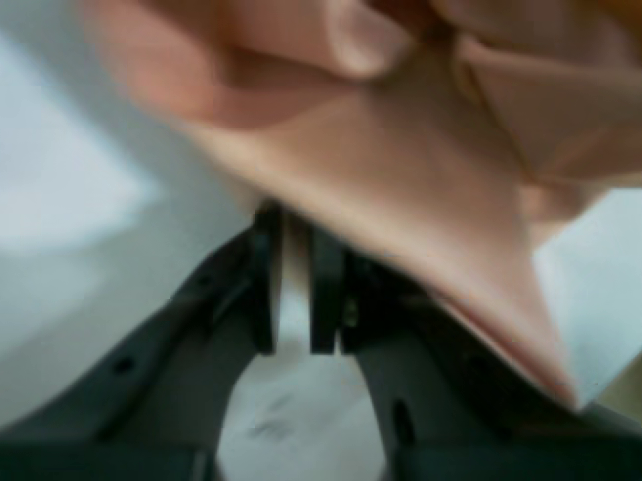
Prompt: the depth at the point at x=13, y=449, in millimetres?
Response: 38

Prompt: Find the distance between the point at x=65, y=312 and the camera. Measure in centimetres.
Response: 11.2

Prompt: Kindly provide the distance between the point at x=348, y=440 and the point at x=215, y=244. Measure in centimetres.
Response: 9.3

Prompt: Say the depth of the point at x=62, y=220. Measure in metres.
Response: 0.110

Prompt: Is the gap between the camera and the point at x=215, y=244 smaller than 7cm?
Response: no

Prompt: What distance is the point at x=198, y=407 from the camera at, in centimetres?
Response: 7.4

